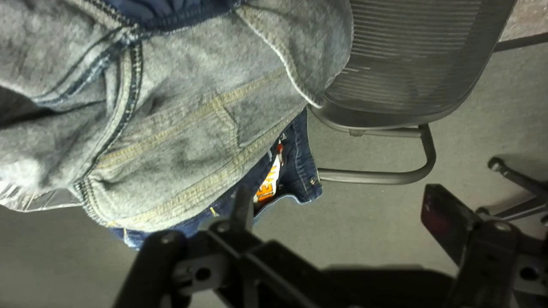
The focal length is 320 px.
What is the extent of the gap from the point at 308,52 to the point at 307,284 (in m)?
0.241

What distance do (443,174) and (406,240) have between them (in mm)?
660

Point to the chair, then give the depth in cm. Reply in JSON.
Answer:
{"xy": [403, 67], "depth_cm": 81.3}

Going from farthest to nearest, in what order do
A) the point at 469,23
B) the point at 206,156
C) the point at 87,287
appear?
the point at 87,287
the point at 469,23
the point at 206,156

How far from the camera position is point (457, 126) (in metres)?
1.328

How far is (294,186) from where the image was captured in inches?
23.25

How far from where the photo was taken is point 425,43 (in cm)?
76.2

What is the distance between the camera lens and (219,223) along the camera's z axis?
0.117 m

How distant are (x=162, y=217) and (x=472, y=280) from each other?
27.9 cm

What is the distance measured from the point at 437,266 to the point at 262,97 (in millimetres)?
2286

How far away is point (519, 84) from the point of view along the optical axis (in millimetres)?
1175

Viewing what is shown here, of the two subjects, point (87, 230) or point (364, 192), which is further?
point (87, 230)

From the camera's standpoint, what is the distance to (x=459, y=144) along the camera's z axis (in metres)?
1.392

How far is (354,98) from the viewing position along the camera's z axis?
2.614 ft

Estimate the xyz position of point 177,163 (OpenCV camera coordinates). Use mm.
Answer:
(-90, 9, 297)

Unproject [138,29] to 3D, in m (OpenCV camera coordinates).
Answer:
(-0.082, -0.075, 0.191)

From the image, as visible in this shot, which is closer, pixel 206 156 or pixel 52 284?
pixel 206 156

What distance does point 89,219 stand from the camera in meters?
2.171
